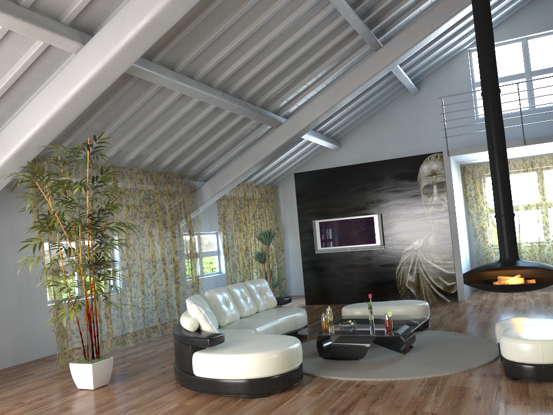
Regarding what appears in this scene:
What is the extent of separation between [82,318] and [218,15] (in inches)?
253

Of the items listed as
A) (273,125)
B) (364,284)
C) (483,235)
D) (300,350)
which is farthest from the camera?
(483,235)

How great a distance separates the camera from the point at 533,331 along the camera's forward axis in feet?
14.4

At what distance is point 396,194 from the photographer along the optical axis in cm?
948

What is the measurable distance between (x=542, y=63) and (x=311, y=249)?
225 inches

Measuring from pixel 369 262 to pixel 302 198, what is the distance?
1.80 meters

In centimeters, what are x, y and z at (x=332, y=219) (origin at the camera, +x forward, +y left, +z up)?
(993, -107, -23)

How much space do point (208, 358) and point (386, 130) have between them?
799cm

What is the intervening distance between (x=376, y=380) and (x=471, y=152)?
18.3ft

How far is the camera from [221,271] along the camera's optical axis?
37.7 feet

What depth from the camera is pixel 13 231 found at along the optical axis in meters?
6.77

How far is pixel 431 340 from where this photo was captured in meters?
5.96

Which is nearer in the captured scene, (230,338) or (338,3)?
(230,338)

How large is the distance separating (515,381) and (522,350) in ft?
0.95

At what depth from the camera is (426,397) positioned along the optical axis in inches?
158

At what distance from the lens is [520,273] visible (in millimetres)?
7112

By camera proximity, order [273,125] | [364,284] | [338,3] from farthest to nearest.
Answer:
1. [364,284]
2. [273,125]
3. [338,3]

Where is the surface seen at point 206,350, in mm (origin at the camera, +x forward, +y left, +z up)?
(4623, 623, -1274)

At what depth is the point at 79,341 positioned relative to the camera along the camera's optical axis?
9.87m

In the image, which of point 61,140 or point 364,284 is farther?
point 364,284

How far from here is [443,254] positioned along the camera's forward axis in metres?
9.12

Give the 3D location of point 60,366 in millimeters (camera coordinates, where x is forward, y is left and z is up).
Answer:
(8651, 3623, -2663)
